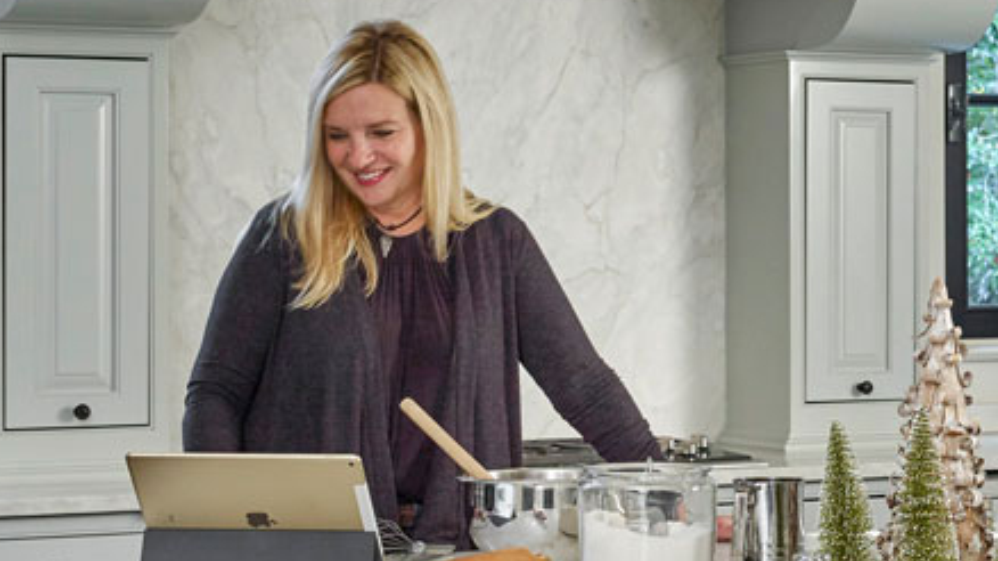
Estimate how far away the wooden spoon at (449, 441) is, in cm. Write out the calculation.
Opposite edges: (400, 399), (486, 480)
Physical span across the view ~ 14.9 cm
Apparent span = sqrt((486 - 400)**2 + (480 - 399)**2) = 118 px
Focal length ~ 2700 px
Depth = focal length * physical span / apparent span = 2700 * 14.9 / 118 = 340.9 cm
